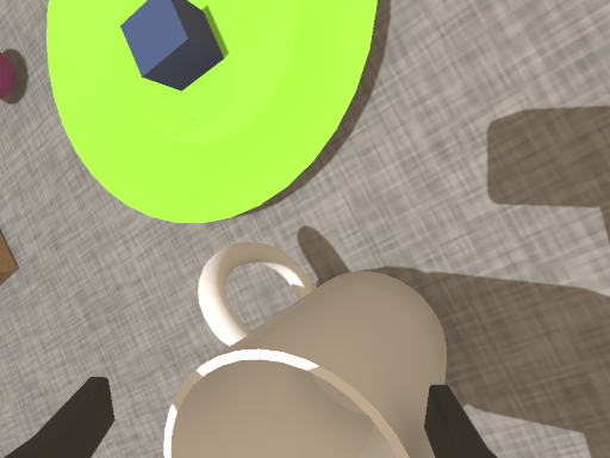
For the log: distance between the block at (172, 42) and the mug at (323, 338) in centimeters? I'd say 17.6cm.
please estimate depth for the plate at (216, 117)
Answer in centimeters. Approximately 23.7cm.
From this vantage point, how far off is the mug at (323, 338) in centimeters? About 12.0cm from the camera.
